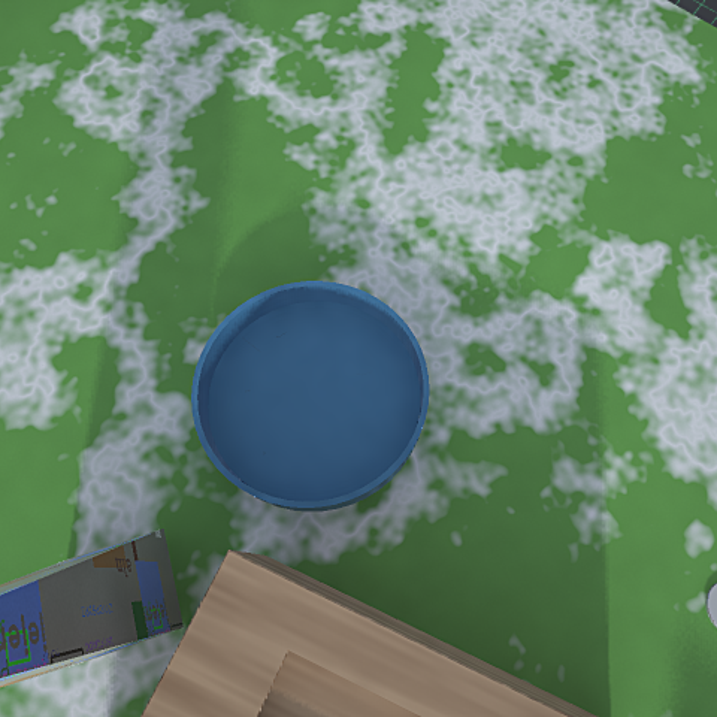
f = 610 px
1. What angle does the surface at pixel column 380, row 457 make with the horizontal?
About 0 degrees
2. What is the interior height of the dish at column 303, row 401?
About 16 millimetres
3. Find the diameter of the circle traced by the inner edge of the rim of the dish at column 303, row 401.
About 96 millimetres
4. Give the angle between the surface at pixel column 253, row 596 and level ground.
About 0 degrees
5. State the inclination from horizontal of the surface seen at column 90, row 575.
About 90 degrees
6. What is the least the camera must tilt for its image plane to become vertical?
About 70 degrees
